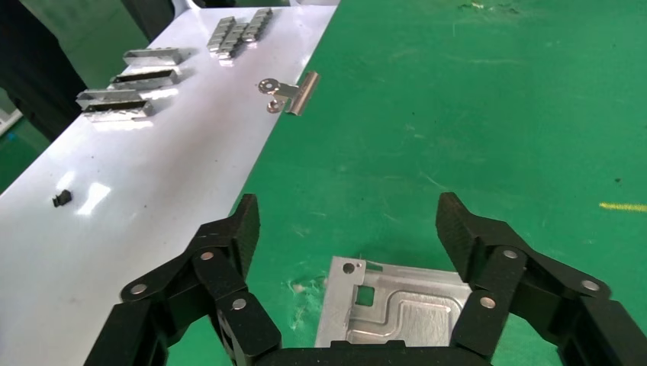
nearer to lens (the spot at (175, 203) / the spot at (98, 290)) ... spot at (98, 290)
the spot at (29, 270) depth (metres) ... 0.427
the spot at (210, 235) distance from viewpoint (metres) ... 0.125
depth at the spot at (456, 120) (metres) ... 0.336
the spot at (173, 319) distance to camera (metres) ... 0.102
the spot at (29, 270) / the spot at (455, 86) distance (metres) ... 0.575
